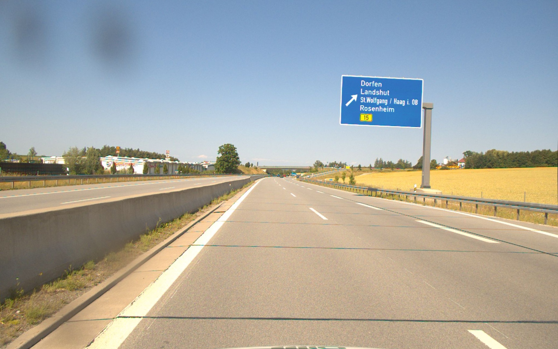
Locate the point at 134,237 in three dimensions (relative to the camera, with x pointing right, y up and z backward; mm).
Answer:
(-3158, -1322, -9946)

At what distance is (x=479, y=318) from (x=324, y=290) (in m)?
1.96

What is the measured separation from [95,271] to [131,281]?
708 millimetres

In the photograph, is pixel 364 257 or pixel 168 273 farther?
pixel 364 257

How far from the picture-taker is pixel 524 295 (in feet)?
20.5

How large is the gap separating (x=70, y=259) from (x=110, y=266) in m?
0.78

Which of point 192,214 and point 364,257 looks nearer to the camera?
point 364,257

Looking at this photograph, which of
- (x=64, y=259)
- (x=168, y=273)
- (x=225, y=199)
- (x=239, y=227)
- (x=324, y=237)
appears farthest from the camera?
(x=225, y=199)

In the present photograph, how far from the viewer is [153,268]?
7.64m

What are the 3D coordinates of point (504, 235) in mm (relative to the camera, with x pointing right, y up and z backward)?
(6246, -1715, -13289)

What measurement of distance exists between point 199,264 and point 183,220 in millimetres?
6905

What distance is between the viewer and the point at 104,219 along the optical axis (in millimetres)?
8653

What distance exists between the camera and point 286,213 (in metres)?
18.5

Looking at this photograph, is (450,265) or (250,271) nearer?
(250,271)

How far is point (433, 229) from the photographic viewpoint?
1440cm

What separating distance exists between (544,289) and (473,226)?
30.9ft

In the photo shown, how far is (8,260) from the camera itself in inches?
215

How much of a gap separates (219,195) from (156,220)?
14679 mm

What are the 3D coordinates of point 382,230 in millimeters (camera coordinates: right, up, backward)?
(2885, -1628, -13634)

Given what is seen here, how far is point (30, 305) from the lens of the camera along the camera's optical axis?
16.7 feet

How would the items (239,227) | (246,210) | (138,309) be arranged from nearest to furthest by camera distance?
1. (138,309)
2. (239,227)
3. (246,210)

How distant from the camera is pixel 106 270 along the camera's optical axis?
7.17 metres

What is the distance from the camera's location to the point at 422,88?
39.9 m
